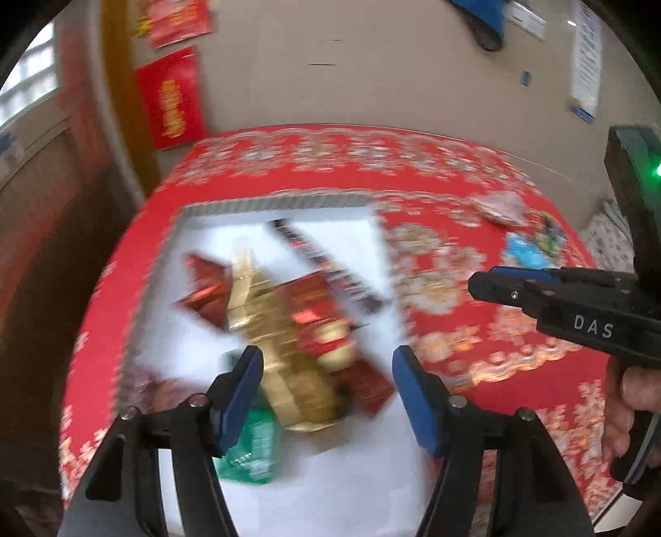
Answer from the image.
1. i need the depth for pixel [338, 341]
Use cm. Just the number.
17.0
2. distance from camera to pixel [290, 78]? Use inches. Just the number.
16.9
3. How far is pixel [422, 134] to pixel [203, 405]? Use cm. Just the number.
67.0
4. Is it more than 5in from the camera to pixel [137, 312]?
yes
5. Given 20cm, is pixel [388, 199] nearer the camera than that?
no
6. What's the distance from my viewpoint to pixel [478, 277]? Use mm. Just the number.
129
